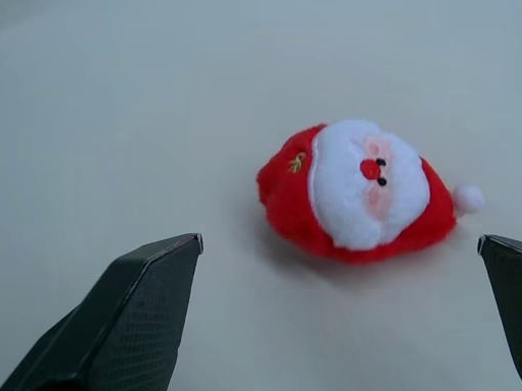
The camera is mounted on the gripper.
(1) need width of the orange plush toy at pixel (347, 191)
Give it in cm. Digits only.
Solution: 7.4
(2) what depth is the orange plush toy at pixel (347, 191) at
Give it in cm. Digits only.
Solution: 14.7
